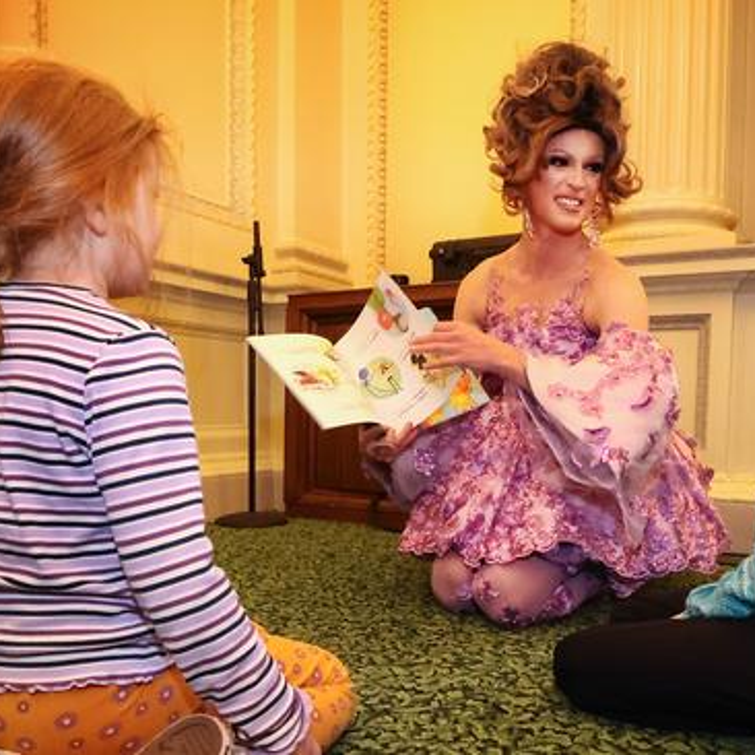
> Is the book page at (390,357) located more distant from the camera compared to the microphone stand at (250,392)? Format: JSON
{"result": false}
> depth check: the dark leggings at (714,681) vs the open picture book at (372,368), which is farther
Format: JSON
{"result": "open picture book"}
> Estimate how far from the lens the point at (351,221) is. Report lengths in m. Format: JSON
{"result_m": 3.17}
